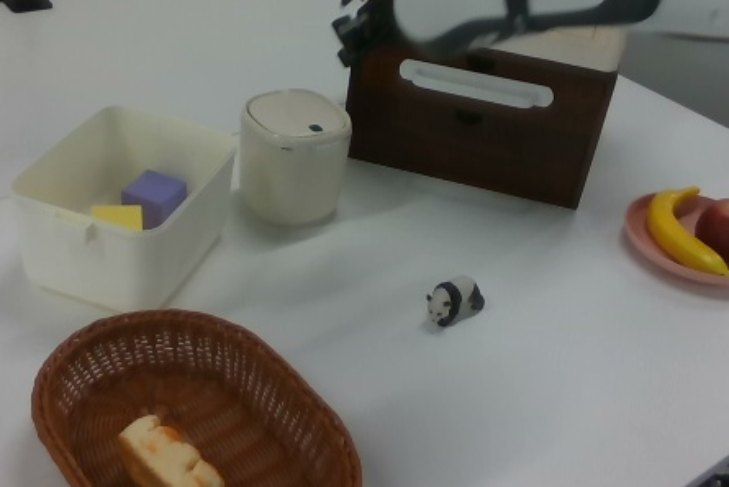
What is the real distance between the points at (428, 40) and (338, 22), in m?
0.228
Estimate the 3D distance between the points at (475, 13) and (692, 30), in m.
0.172
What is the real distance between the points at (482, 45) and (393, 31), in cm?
24.1
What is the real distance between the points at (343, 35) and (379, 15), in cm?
4.5
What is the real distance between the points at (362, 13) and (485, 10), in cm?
27.7
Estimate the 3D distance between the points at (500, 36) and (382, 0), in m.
0.193
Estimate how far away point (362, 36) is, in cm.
112.1
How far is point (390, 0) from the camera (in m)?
1.037
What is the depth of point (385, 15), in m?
1.055
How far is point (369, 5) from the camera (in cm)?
106.5
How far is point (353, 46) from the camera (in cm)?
111.2
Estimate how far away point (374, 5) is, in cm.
105.8
